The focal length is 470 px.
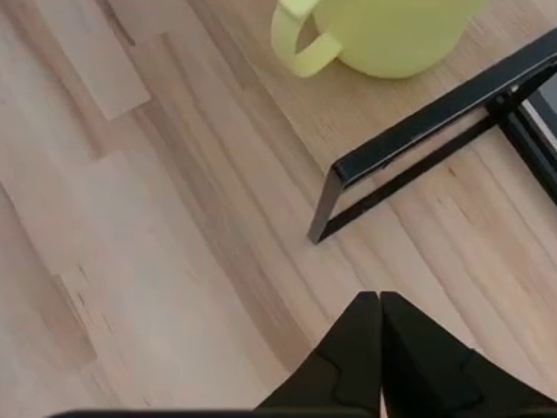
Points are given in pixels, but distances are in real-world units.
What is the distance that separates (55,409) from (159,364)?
0.256ft

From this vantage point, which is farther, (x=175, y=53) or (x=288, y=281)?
(x=175, y=53)

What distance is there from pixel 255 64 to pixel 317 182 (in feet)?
0.403

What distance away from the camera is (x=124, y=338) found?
1.229 feet

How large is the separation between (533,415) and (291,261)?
35.3 cm

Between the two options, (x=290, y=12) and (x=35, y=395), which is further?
(x=35, y=395)

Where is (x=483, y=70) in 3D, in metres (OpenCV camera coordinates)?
(0.122, -0.083, 0.271)

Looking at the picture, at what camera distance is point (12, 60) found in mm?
435

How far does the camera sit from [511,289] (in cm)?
38.7

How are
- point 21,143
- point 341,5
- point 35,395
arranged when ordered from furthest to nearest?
point 21,143
point 35,395
point 341,5

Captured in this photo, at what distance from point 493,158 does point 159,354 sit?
0.331m

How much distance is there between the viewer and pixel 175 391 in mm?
364

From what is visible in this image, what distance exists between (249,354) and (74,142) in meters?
0.227

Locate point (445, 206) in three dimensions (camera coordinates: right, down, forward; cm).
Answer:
(14.8, -0.3, 40.3)

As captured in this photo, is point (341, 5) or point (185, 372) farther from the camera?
point (185, 372)

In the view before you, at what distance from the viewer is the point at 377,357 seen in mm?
71

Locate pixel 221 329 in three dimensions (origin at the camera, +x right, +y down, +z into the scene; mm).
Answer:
(-43, 95, 376)

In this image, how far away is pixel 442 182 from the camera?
40.8 centimetres

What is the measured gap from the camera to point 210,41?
442 mm

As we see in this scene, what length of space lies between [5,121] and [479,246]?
41.2 centimetres

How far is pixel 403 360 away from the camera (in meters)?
0.077

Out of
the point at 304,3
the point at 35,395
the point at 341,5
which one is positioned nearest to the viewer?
the point at 304,3

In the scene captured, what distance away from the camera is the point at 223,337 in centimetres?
37.5
